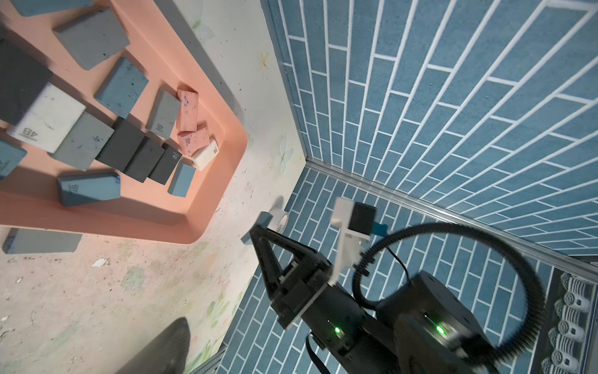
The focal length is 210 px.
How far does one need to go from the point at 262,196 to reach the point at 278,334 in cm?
49.6

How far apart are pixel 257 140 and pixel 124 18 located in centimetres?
27.7

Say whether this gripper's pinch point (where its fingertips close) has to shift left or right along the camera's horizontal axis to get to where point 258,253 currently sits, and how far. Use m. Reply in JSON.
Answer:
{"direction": "left", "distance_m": 0.036}

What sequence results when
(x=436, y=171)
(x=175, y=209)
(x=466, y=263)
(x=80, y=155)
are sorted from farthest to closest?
(x=466, y=263) > (x=436, y=171) > (x=175, y=209) > (x=80, y=155)

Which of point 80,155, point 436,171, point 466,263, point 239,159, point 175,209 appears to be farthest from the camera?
point 466,263

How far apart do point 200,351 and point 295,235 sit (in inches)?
17.55

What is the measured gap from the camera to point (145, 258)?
0.30 meters

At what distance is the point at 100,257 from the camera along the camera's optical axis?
0.25m

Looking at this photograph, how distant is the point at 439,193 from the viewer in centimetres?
65.0

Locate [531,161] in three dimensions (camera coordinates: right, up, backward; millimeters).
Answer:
(449, 69, -392)

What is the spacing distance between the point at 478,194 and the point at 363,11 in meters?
0.53

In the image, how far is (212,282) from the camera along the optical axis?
508mm

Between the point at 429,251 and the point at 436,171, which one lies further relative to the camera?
the point at 429,251

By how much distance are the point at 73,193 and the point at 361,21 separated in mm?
411

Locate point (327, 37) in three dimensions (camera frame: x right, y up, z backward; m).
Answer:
(0.062, 0.266, -0.364)

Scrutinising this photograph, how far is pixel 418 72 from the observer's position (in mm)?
343

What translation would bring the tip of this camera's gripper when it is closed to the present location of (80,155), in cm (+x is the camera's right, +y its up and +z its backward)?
(-18.6, 8.8, -8.9)

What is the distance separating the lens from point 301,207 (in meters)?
0.84

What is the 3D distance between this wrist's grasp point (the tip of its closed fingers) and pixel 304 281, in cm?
11.0

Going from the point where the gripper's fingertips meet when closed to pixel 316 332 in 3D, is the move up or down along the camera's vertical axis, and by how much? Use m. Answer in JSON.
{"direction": "down", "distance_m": 0.062}

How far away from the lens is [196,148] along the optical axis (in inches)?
11.58

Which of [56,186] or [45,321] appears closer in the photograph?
[56,186]

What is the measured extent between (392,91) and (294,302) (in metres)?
0.40

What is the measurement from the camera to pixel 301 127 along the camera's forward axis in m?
0.68

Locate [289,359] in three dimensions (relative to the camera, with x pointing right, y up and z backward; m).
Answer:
(-0.007, -0.519, -0.732)

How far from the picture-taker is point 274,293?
20.6cm
